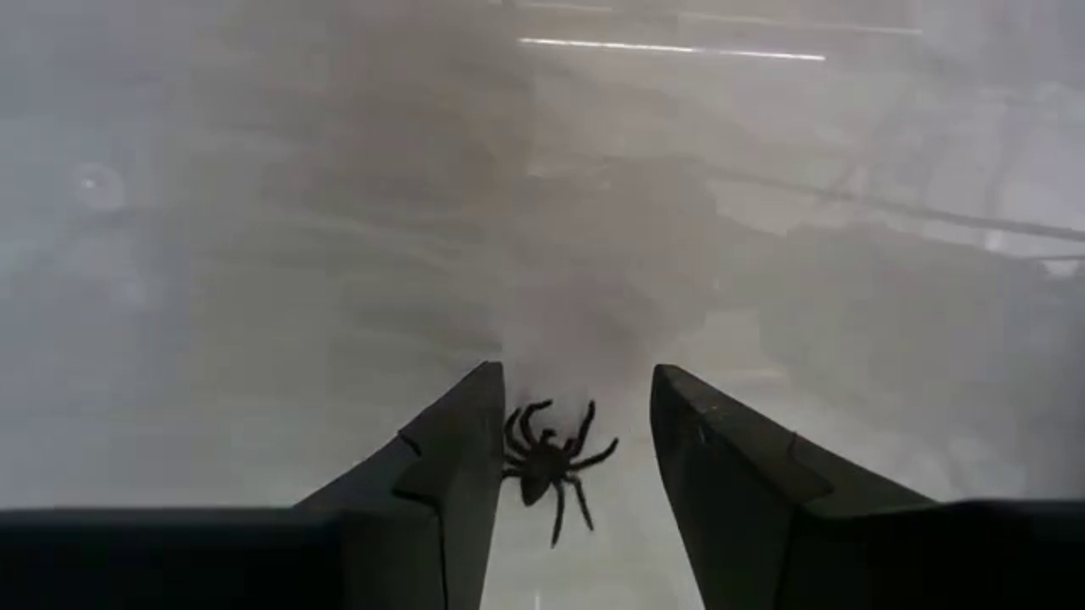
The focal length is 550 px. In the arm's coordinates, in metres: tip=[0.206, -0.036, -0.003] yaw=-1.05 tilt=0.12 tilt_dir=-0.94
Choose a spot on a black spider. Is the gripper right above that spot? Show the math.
Black spider: pixel (551, 456)
Spot straight below the gripper: (585, 385)
Offset right in the picture ≈ -0.007 m
Offset up in the picture ≈ -0.017 m
Picture right, in the arm's axes = (cos(yaw), sin(yaw)) = (cos(-1.05), sin(-1.05)) = (0.498, -0.867)
Picture up, in the arm's axes = (-sin(yaw), cos(yaw)) = (0.867, 0.498)
Move = offset right * picture right + offset up * picture up = -0.007 * (0.498, -0.867) + (-0.017) * (0.867, 0.498) = (-0.018, -0.002) m
New position = tip + move = (0.206, -0.036) + (-0.018, -0.002) = (0.188, -0.038) m
Length of the move = sqrt((-0.018)^2 + (-0.002)^2) = 0.018 m
Lined up (within 0.02 m)? 0.018 < 0.02, so yes
